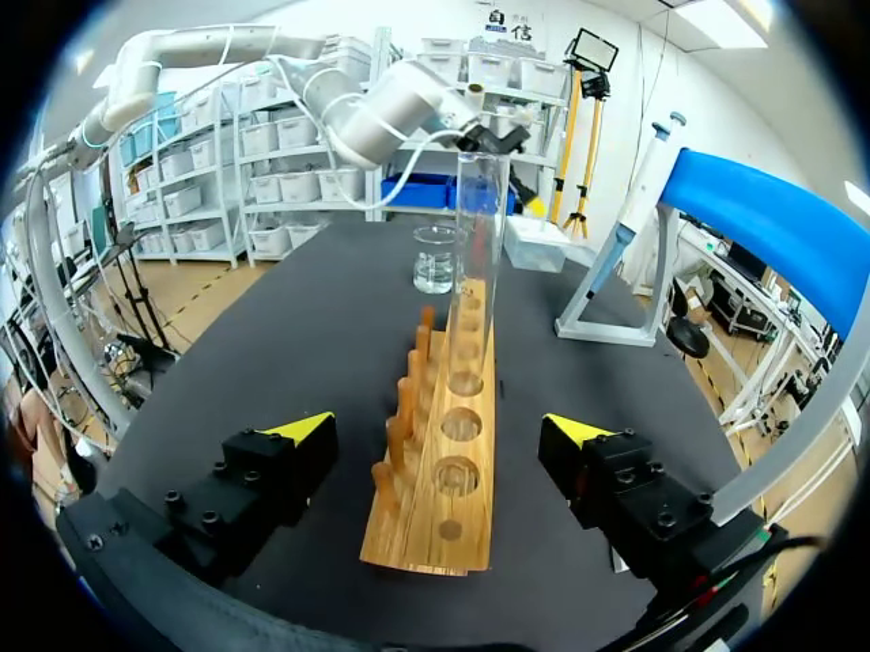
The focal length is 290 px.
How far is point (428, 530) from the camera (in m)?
0.09
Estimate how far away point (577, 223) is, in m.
1.76
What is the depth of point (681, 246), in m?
1.99
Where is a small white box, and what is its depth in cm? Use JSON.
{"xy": [301, 186], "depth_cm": 169.2}
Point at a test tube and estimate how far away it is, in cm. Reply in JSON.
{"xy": [481, 179], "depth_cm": 9.6}
